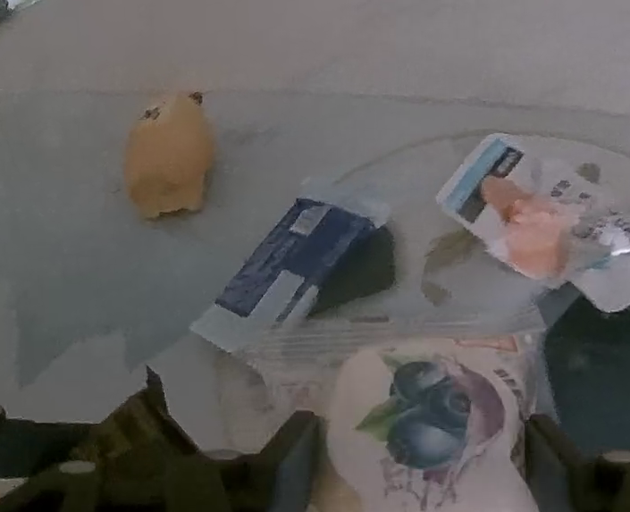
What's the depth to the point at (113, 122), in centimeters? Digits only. 45.2
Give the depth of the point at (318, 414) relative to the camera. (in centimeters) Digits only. 13.8
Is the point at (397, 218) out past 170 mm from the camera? yep
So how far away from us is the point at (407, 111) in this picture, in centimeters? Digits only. 37.7
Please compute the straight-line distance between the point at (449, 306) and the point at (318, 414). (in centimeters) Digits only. 16.1
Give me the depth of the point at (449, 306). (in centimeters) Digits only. 28.7
